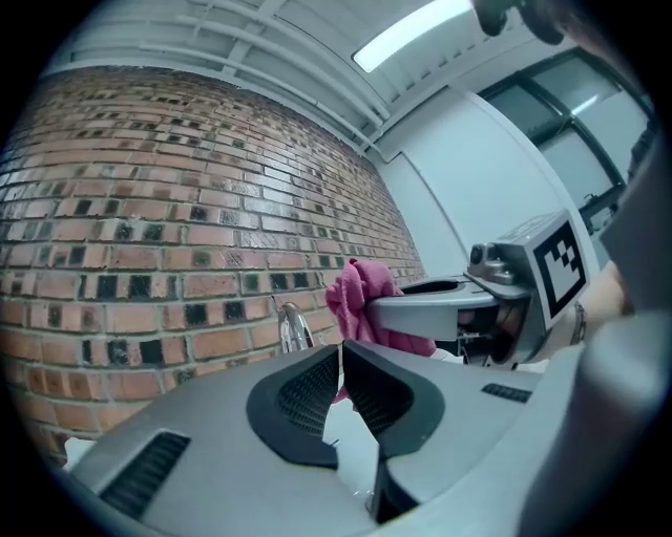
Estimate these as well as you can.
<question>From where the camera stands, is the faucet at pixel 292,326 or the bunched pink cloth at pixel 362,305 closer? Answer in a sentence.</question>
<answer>In this photo, of the faucet at pixel 292,326 and the bunched pink cloth at pixel 362,305, the one closer to the camera is the bunched pink cloth.</answer>
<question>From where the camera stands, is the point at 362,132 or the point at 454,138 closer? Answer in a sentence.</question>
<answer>In this photo, of the point at 362,132 and the point at 454,138, the one closer to the camera is the point at 454,138.</answer>
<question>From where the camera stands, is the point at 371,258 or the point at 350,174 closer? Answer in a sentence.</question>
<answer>In this photo, of the point at 371,258 and the point at 350,174, the one closer to the camera is the point at 371,258.</answer>
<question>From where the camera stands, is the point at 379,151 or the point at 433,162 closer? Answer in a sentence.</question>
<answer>In this photo, of the point at 379,151 and the point at 433,162, the one closer to the camera is the point at 433,162.</answer>
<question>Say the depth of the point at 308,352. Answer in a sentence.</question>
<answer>Seen from the camera, the point at 308,352 lies at a depth of 0.089 m.</answer>
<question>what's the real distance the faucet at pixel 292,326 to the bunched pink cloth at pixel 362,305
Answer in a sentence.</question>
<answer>Between the faucet at pixel 292,326 and the bunched pink cloth at pixel 362,305, the distance is 0.115 m.</answer>
